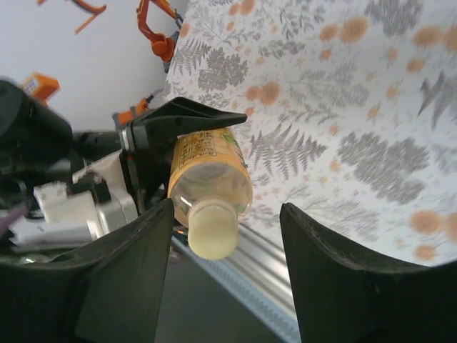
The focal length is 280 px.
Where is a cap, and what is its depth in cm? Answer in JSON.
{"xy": [212, 230], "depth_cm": 16.0}
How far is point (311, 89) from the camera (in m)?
0.485
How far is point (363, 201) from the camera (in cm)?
41.0
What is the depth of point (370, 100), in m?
0.418
